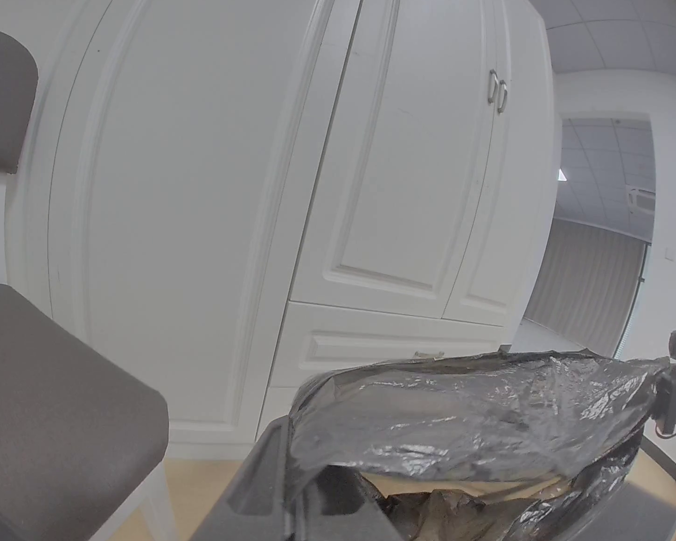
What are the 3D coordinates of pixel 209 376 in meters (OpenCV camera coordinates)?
(-0.226, 0.189, 0.364)

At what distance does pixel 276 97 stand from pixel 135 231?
0.928 ft

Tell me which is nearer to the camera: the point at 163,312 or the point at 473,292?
the point at 163,312

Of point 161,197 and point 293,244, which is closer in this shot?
point 161,197

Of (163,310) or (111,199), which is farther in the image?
(163,310)

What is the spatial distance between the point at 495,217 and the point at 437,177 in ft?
0.805

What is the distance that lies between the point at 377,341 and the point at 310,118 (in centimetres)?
43.8

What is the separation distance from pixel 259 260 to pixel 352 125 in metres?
0.267

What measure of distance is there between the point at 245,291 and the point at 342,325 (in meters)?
0.196

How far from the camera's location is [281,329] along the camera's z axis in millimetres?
404

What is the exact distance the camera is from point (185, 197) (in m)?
0.289

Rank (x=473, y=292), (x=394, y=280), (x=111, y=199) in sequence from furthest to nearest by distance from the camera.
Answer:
1. (x=473, y=292)
2. (x=394, y=280)
3. (x=111, y=199)

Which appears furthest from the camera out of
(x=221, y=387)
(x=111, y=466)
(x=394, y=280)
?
(x=394, y=280)

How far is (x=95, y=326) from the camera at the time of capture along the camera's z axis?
0.842ft

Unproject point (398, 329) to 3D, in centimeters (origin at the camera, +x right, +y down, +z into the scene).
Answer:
(13.6, 12.7, 52.5)

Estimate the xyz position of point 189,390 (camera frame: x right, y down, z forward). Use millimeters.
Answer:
(-268, 220, 353)

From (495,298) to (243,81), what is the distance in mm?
811

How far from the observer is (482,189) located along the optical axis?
544 millimetres

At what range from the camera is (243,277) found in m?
0.354

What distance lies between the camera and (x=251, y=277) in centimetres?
35.9

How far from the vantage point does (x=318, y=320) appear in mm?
430

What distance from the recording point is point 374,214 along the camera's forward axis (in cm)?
42.9

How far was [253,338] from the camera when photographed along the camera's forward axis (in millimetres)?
384
